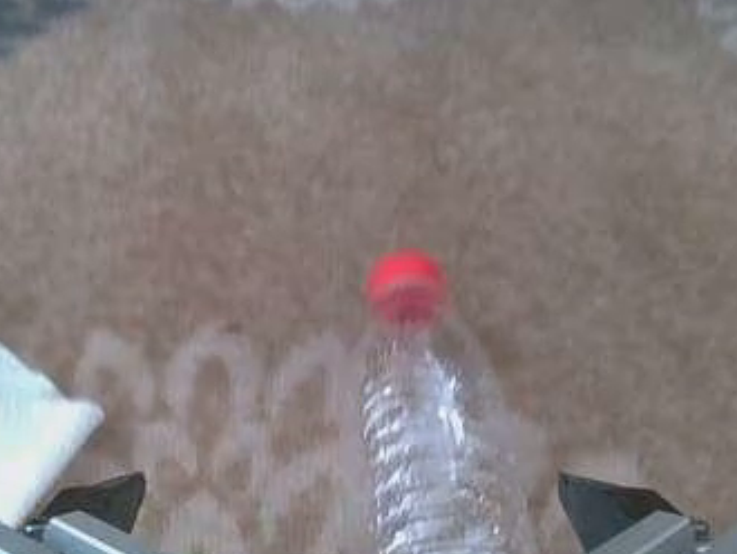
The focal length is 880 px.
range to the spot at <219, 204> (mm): 446
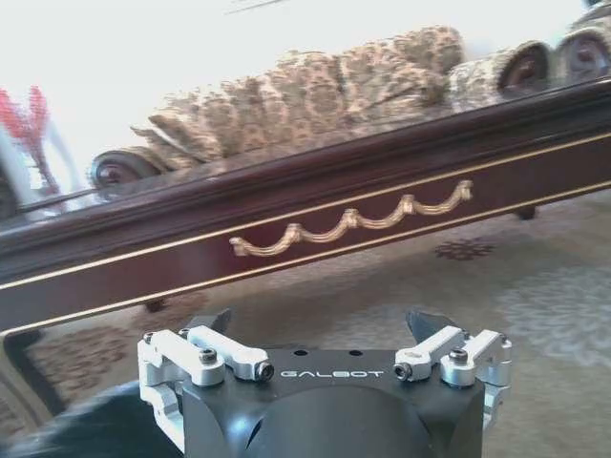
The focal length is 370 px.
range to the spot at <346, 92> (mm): 2320
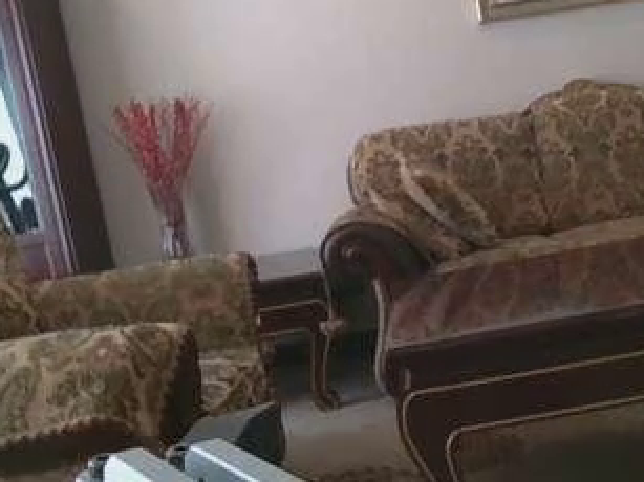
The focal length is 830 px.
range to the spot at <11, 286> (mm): 2123
